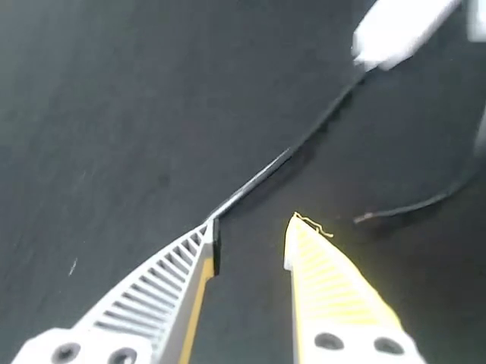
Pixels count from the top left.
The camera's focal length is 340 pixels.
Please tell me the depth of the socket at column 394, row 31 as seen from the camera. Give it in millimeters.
189 mm.

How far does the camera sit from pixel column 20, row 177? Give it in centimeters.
24.3 cm.

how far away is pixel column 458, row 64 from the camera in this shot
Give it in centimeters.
19.1 cm.

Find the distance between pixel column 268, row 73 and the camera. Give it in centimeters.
22.0 cm.

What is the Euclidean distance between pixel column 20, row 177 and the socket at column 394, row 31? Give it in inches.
10.2 in.

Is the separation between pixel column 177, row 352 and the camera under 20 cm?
Yes.

